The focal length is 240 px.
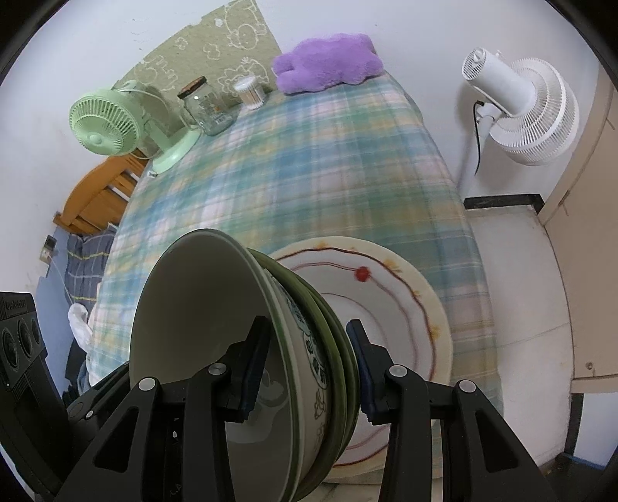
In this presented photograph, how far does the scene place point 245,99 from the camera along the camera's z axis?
0.433 m

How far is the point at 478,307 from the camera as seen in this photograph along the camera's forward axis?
0.181 m

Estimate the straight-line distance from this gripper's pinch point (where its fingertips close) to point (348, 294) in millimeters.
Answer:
72

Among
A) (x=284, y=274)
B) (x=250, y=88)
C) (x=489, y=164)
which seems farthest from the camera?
(x=489, y=164)

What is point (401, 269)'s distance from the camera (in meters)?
0.178

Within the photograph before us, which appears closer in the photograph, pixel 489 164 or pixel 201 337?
pixel 201 337

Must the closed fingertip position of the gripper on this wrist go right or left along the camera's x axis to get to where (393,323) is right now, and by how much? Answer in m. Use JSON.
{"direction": "right", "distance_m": 0.063}

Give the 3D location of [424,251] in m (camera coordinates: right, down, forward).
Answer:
(0.118, -0.014, 0.220)

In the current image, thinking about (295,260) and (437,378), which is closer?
(437,378)

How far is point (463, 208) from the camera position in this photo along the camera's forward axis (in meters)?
0.227

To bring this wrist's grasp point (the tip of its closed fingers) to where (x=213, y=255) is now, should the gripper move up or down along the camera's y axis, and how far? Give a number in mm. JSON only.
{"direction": "up", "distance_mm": 41}

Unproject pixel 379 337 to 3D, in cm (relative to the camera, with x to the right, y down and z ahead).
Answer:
(5.6, 5.7, 17.4)

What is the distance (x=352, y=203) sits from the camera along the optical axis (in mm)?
269

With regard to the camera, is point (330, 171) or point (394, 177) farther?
point (330, 171)

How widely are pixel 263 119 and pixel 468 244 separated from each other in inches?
17.30

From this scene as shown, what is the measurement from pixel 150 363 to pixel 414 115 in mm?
442

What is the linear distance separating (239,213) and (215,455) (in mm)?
317

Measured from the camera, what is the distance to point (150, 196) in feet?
1.532

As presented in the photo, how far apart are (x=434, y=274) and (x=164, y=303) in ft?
0.735

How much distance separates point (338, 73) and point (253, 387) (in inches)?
20.61

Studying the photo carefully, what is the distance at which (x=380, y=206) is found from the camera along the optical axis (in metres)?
0.256

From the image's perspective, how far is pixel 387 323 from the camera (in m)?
0.170

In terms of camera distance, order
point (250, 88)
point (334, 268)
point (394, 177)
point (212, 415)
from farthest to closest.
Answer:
point (250, 88)
point (394, 177)
point (334, 268)
point (212, 415)

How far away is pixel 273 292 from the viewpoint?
0.247ft

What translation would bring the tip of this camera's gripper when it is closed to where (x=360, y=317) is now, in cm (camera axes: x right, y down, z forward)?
(4.2, 0.7, 5.8)

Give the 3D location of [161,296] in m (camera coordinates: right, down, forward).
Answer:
(-0.081, 0.018, 0.114)

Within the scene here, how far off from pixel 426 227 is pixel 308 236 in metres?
0.133
